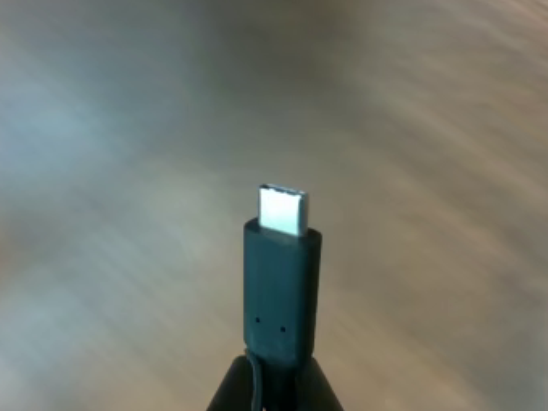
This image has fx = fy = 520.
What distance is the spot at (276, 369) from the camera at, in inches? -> Around 3.4 inches
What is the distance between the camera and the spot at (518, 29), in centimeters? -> Around 13.6 centimeters
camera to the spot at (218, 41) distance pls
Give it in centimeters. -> Around 17.0 centimeters
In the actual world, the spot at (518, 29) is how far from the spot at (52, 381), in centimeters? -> Around 24.0 centimeters
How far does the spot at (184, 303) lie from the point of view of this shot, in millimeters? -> Around 204 millimeters
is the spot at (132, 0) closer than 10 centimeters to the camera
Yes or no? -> No
